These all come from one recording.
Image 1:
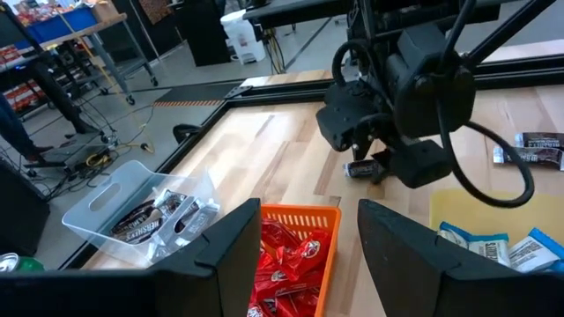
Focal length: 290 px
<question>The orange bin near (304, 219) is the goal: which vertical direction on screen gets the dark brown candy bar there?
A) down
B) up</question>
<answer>A</answer>
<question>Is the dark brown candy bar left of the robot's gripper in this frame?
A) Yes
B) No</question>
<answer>B</answer>
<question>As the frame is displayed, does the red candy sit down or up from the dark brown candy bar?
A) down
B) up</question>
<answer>A</answer>
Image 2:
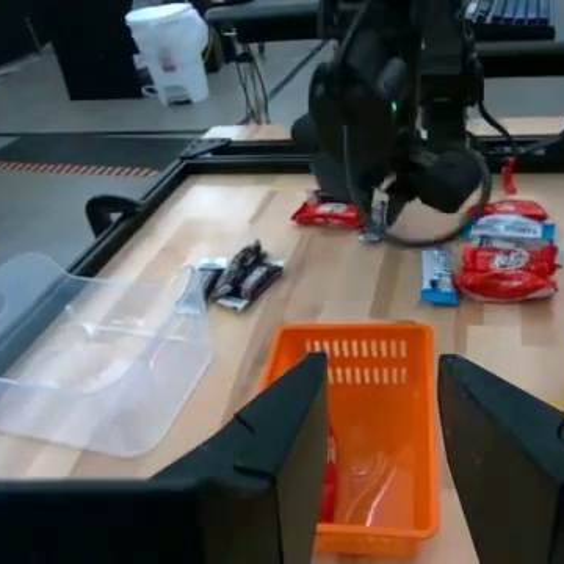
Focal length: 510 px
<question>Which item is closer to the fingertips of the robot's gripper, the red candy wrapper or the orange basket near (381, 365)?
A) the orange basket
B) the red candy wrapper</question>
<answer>A</answer>
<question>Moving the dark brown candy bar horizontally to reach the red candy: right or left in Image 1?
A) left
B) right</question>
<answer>A</answer>
